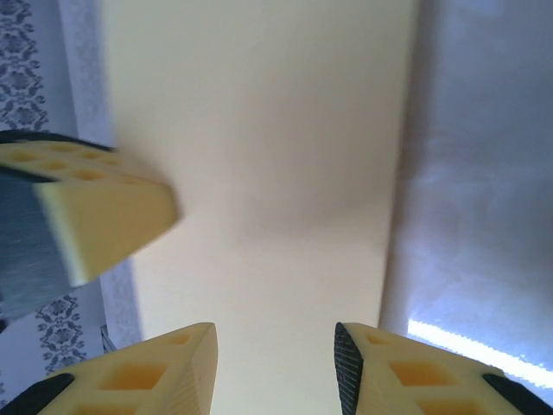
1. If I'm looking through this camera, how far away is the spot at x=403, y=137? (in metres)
Roughly 0.122 metres.
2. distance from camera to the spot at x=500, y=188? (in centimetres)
About 10.1 centimetres from the camera.
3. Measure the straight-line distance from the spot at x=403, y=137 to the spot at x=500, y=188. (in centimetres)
The distance is about 3.6 centimetres.
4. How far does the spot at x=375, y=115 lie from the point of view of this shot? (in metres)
That's 0.121 metres.
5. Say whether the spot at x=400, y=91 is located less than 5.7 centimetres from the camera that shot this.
nope
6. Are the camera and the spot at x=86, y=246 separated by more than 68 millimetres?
yep
